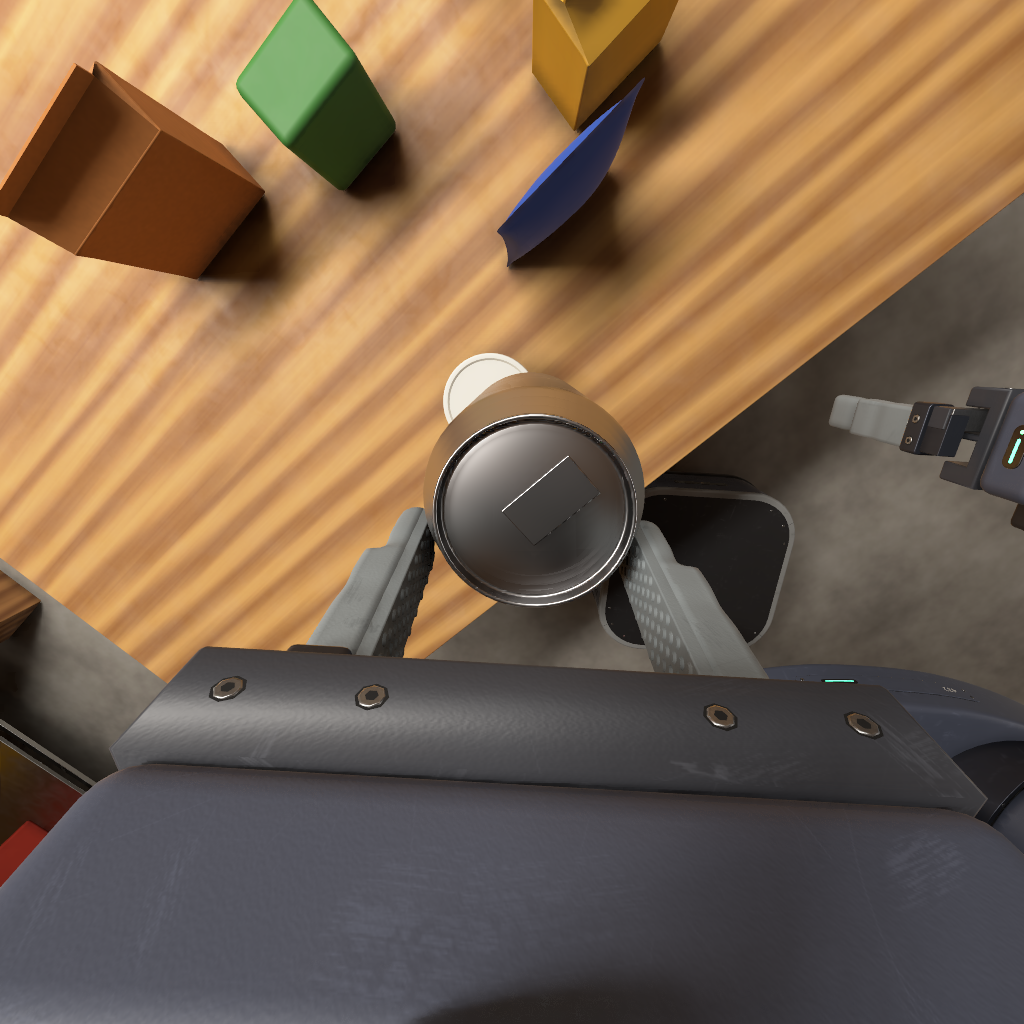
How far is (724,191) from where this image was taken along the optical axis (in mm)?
498

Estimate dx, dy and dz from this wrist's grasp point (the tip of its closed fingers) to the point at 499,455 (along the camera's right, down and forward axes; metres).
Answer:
(-0.009, -0.025, -0.037)

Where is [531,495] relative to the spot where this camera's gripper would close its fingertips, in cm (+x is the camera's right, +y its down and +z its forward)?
(0.0, -1.4, -3.5)

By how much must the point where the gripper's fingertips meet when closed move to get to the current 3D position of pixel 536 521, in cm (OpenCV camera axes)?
(0.1, -0.7, -3.2)

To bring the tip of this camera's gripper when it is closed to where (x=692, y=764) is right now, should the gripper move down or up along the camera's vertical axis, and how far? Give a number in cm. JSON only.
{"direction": "down", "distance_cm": 2.3}

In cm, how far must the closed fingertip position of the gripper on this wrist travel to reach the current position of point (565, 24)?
43.5

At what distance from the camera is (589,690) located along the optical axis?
71mm

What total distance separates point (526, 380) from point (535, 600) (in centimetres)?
7.4

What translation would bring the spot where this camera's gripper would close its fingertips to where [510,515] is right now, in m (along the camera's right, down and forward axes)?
(-0.006, -0.009, -0.033)

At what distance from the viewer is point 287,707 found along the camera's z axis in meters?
0.07

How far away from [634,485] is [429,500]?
0.193ft

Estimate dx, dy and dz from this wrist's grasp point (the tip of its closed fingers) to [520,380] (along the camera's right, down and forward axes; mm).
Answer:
(-3, -56, 2)

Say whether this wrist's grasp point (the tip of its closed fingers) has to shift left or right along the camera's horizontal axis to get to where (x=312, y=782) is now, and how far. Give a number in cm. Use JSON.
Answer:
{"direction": "left", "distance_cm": 2.9}

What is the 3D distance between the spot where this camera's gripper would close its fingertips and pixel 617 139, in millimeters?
376

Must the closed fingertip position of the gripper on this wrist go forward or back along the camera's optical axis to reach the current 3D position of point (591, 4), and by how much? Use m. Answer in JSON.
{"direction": "forward", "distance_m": 0.182}

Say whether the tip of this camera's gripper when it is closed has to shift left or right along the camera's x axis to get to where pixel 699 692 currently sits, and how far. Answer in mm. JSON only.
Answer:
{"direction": "right", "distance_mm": 23}

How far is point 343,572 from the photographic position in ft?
2.18

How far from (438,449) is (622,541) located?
59 mm

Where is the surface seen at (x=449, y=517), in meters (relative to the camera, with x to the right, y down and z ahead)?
(-0.018, 0.002, 0.133)

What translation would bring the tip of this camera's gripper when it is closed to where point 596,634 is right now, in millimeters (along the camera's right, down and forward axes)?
(284, 410, 1450)
